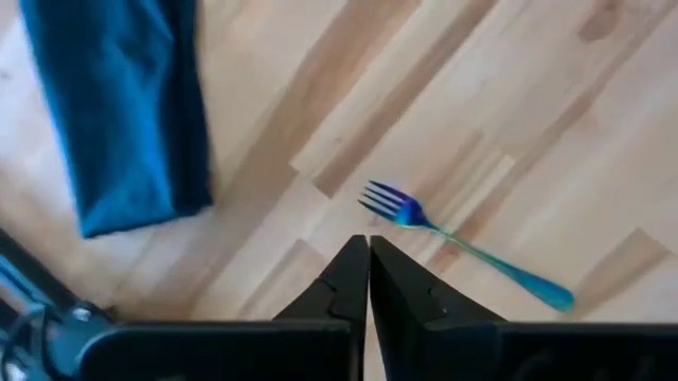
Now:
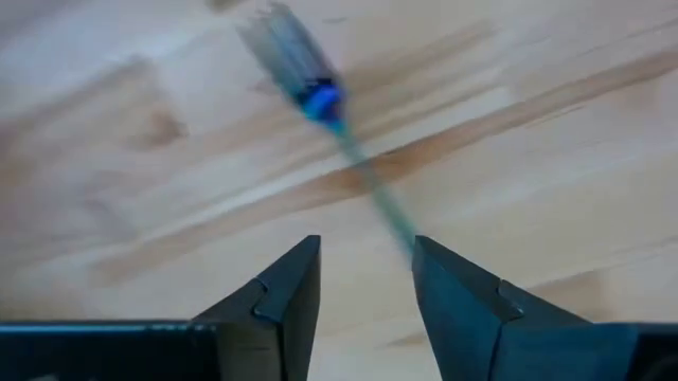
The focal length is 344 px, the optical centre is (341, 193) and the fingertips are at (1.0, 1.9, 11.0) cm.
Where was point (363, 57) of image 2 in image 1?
[420, 182]
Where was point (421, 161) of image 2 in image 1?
[480, 224]
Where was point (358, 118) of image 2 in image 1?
[434, 214]
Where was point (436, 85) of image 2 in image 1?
[464, 179]
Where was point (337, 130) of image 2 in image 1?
[427, 225]
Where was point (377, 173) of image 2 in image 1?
[461, 238]
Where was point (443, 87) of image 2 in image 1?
[468, 178]
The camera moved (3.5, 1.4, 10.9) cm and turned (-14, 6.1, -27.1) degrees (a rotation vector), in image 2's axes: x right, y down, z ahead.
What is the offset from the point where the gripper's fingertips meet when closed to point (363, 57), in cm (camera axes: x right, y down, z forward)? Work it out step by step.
Match in image 1: (420, 182)
Lens distortion: small
With the camera's turn undone = (420, 182) rotated by (14, -6.1, 27.1) degrees = (401, 129)
Disparity in y = 129 − 57 = 72 px
Pixels from centre = 129 − 193 = -64 px
Depth = (focal length × move down − pixels from centre × move ahead) ÷ disparity = (344 × 1.4 − (-64) × 10.9) ÷ 72 = (481.6 − (-697.6)) ÷ 72 = 1179.2 ÷ 72 = 16.4 cm
Right of the camera = (x − centre x) × depth ÷ focal length = (363 − 341) × 16.4 ÷ 344 = 1.0 cm
Down from the camera = (y − centre y) × depth ÷ focal length = (57 − 193) × 16.4 ÷ 344 = -6.5 cm
Offset = (right, down, depth) − fingertips = (1.0, -6.5, 16.4) − (1.0, 1.9, 11.0) = (0.0, -8.4, 5.4) cm
Between the fingers? no
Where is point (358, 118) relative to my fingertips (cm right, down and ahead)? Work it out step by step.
Match in image 1: (434, 214)
Lens distortion: small
With the camera's turn undone = (434, 214) rotated by (14, -6.1, 27.1) degrees = (397, 164)
Disparity in y = 164 − 118 = 46 px
Pixels from centre = 164 − 193 = -29 px
Depth = (focal length × move down − pixels from centre × move ahead) ÷ disparity = (344 × 1.4 − (-29) × 10.9) ÷ 46 = (481.6 − (-316.1)) ÷ 46 = 797.7 ÷ 46 = 17.3 cm
Right of the camera = (x − centre x) × depth ÷ focal length = (358 − 341) × 17.3 ÷ 344 = 0.9 cm
Down from the camera = (y − centre y) × depth ÷ focal length = (118 − 193) × 17.3 ÷ 344 = -3.8 cm
Offset = (right, down, depth) − fingertips = (0.9, -3.8, 17.3) − (1.0, 1.9, 11.0) = (-0.1, -5.7, 6.3) cm
Between the fingers? no
